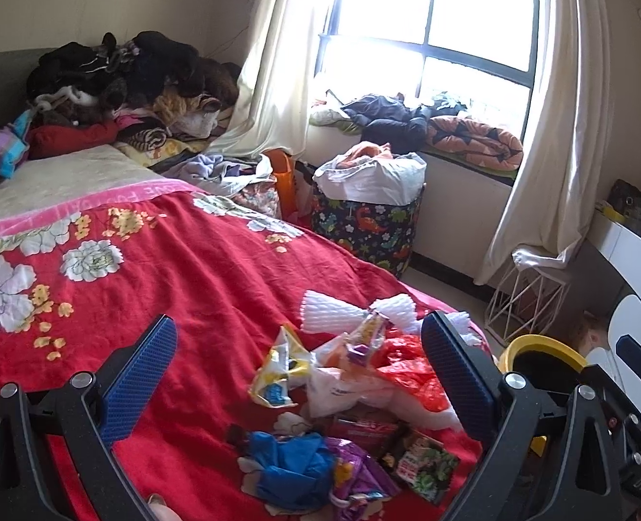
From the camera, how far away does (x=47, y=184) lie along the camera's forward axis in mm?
614

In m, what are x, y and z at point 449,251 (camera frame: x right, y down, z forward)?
(0.716, -0.042, 1.552)

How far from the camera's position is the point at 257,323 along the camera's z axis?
1.130 feet

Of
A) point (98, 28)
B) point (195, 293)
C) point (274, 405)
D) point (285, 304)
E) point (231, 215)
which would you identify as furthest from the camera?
point (98, 28)

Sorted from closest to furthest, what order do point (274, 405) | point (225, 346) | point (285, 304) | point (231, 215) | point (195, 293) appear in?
point (274, 405) → point (225, 346) → point (195, 293) → point (285, 304) → point (231, 215)

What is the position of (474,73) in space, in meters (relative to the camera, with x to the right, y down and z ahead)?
(1.172, -1.329, 1.678)

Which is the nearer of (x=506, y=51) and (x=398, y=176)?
(x=398, y=176)

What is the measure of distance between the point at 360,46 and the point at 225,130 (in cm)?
142.8

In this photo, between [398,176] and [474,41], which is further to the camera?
[474,41]

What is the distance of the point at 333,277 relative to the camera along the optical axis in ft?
1.500

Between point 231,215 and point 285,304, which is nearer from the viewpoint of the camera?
point 285,304

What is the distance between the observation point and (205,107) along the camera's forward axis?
1.451m

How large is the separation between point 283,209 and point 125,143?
978mm

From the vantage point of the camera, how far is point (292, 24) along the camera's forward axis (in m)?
1.374

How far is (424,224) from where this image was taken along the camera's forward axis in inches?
61.96

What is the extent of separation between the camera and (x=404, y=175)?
1.204 m

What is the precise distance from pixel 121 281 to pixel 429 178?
1488 mm

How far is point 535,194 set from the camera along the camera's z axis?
1095mm

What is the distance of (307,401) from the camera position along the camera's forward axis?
265mm

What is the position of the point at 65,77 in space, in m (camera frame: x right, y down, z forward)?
(-1.273, -0.907, 0.876)

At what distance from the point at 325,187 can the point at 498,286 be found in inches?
37.76

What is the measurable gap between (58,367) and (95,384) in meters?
0.234

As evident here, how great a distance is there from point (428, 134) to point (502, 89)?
950 mm
